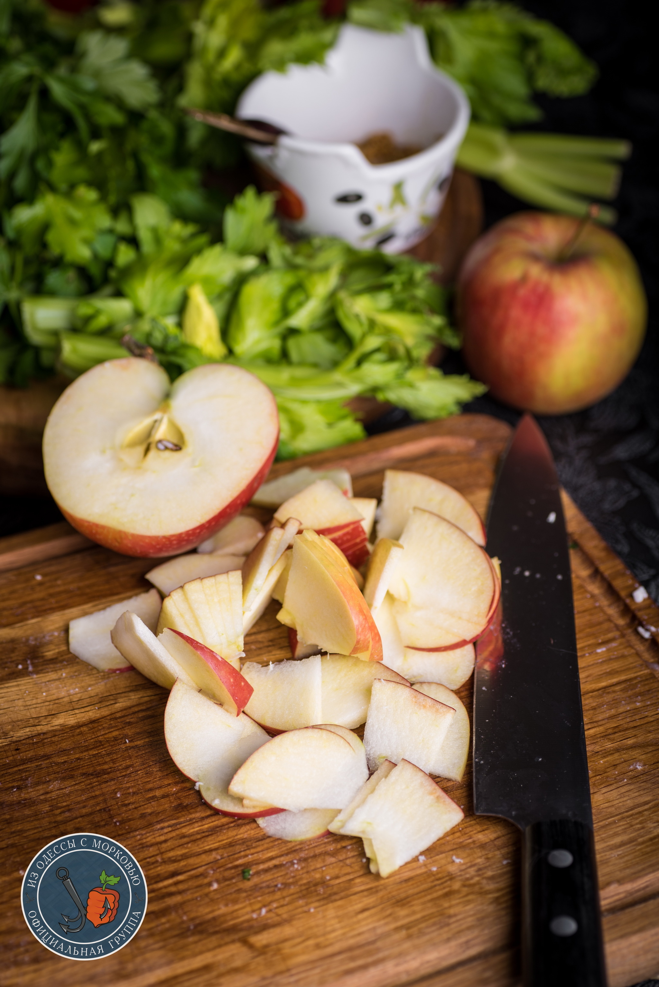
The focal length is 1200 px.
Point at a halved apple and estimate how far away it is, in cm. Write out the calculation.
Position in the image: (158, 452)
Endpoints: (47, 478), (278, 424)
Size in the image = √((278 − 47)² + (478 − 424)²) = 237 px
Physical size ≈ 7.6 cm
Distance from the camera = focal length × physical size ÷ size in the image = 1200 × 7.6 ÷ 237 = 38.5 cm
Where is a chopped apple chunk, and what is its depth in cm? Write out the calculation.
Position in the image: (441, 584)
Endpoints: (433, 514), (447, 647)
Size in the image = √((447 − 433)² + (647 − 514)²) = 134 px
Physical size ≈ 4.2 cm
Distance from the camera = focal length × physical size ÷ size in the image = 1200 × 4.2 ÷ 134 = 37.6 cm
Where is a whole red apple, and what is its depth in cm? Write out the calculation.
Position in the image: (550, 311)
Endpoints: (532, 212), (567, 410)
Size in the image = √((567 − 532)² + (410 − 212)²) = 201 px
Physical size ≈ 7.9 cm
Distance from the camera = focal length × physical size ÷ size in the image = 1200 × 7.9 ÷ 201 = 47.2 cm
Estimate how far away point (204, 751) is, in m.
0.352
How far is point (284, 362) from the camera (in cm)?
46.0
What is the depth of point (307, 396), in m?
0.441
